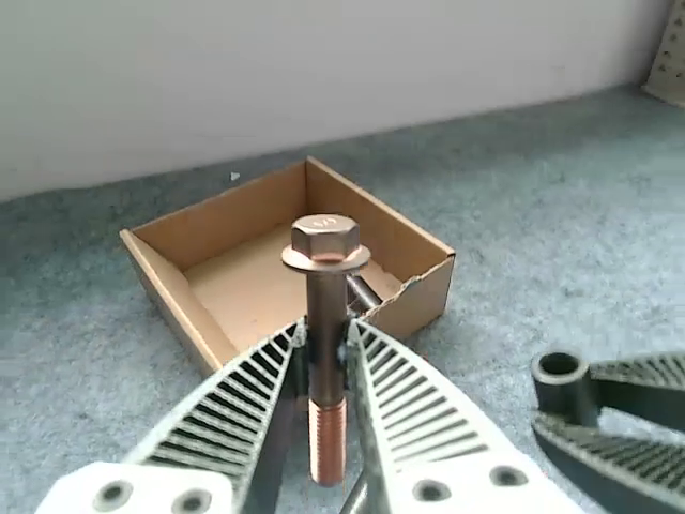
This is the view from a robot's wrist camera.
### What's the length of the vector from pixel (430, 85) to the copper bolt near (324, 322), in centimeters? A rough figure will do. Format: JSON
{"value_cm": 44}

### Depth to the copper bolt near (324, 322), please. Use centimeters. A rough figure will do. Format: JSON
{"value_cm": 12}

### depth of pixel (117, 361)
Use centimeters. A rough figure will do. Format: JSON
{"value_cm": 30}

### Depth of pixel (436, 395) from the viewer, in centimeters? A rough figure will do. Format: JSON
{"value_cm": 9}

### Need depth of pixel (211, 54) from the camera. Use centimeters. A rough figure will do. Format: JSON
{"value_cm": 42}

